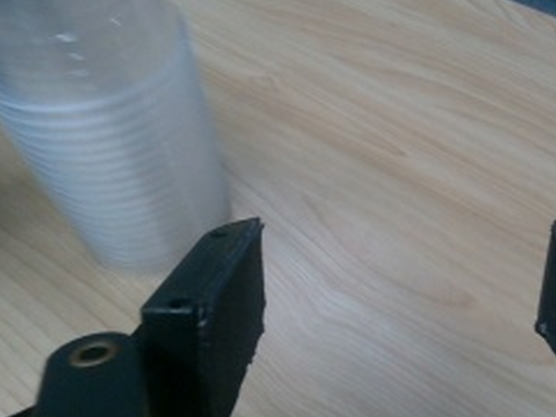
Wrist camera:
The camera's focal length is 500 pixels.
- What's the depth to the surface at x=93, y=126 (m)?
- 0.17 m or so.
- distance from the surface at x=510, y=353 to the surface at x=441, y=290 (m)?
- They're about 0.04 m apart.
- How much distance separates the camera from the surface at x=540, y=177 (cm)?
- About 26 cm from the camera.
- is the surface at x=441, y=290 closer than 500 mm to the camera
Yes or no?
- yes
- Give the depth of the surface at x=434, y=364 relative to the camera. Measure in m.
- Estimated at 0.20 m.
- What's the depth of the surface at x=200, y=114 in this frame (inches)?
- Somewhere near 8 in.
